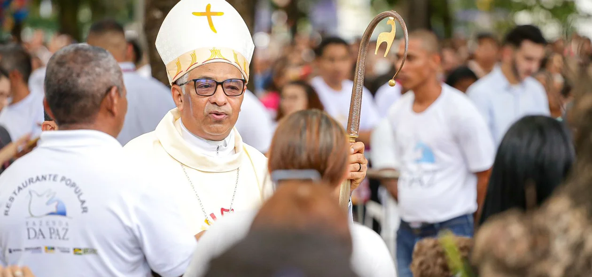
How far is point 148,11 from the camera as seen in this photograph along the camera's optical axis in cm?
1205

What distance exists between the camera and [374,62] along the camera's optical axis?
2733cm

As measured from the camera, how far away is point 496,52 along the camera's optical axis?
23922 mm

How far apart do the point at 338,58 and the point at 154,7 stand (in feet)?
18.4

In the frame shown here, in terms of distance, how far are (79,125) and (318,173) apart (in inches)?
60.6

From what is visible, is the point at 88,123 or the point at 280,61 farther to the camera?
the point at 280,61

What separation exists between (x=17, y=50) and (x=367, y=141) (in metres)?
3.93

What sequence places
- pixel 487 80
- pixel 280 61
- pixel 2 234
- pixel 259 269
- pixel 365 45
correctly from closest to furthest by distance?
pixel 259 269 → pixel 2 234 → pixel 365 45 → pixel 487 80 → pixel 280 61

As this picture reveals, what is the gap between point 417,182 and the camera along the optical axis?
10.9 m

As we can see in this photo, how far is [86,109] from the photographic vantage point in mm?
5578

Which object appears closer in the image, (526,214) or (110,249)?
(526,214)

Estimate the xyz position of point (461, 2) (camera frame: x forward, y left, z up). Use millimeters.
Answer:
(59500, -6373, 5249)

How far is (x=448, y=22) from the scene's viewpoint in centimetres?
4531

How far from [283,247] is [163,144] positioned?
149 inches

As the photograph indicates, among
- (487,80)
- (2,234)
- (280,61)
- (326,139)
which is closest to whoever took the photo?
(326,139)

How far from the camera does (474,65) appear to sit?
24516mm

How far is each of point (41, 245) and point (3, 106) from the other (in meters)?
6.66

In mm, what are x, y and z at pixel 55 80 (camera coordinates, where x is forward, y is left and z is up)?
(5574, 869, 210)

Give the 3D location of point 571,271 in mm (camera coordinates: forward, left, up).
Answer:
(3215, -575, -277)

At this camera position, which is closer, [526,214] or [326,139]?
[526,214]

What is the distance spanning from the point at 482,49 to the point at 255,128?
11679 mm

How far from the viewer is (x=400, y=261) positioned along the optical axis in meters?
11.0

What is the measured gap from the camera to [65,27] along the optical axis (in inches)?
1786
